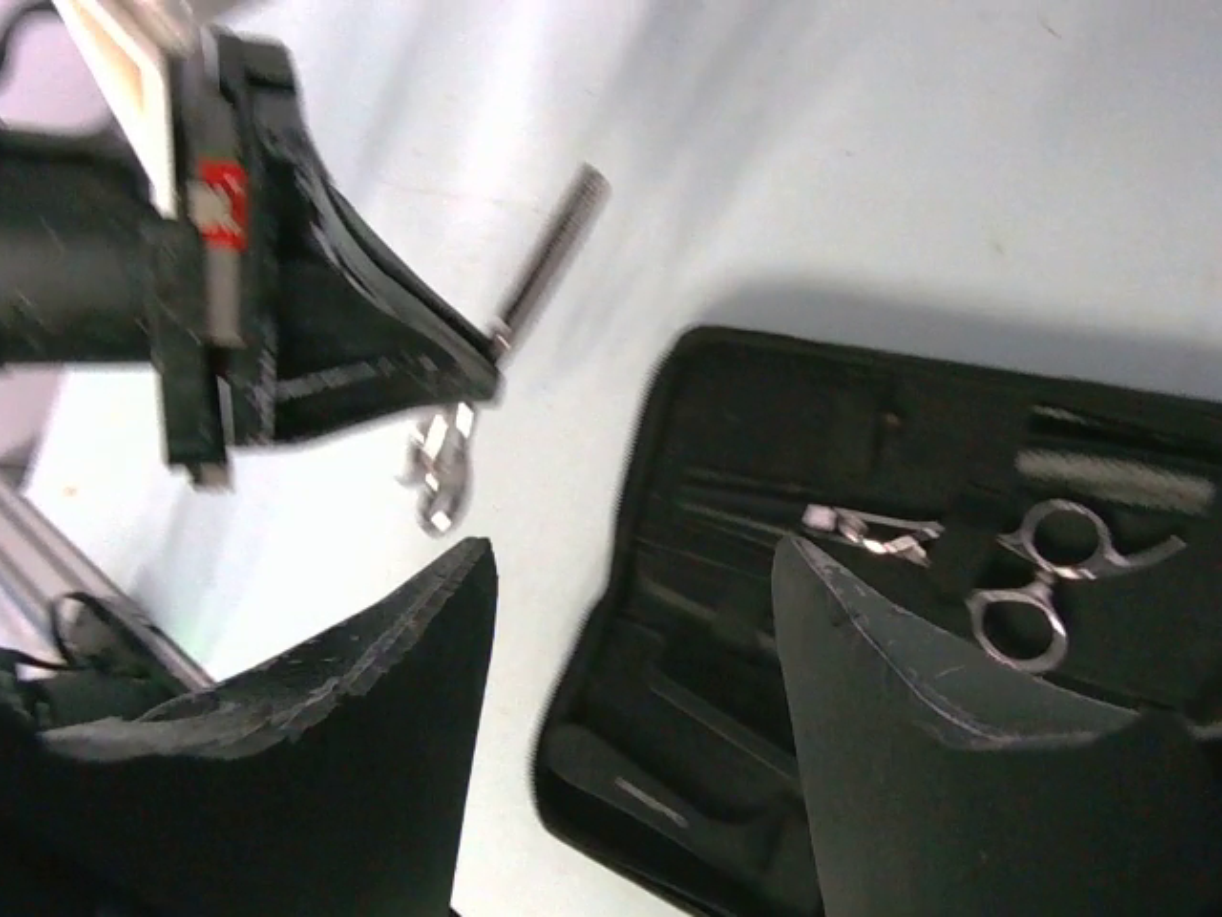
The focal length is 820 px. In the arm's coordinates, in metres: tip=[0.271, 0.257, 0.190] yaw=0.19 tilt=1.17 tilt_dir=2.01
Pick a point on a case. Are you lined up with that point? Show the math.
Case: at (789, 425)
Where the gripper would land if it went straight down: (879, 600)
Offset right in the image ≈ -0.026 m
Offset up in the image ≈ 0.065 m
Image right, in the arm's axes = (cos(yaw), sin(yaw)) = (cos(0.19), sin(0.19)) = (0.982, 0.189)
Image up, in the arm's axes = (-sin(yaw), cos(yaw)) = (-0.189, 0.982)
Move = offset right × image right + offset up × image up = -0.026 × (0.982, 0.189) + 0.065 × (-0.189, 0.982) = (-0.038, 0.059) m
New position = tip + move = (0.271, 0.257) + (-0.038, 0.059) = (0.233, 0.316) m
Length of the move = √((-0.038)² + 0.059²) = 0.070 m
Lined up (within 0.02 m)? 0.070 ≥ 0.02, so no
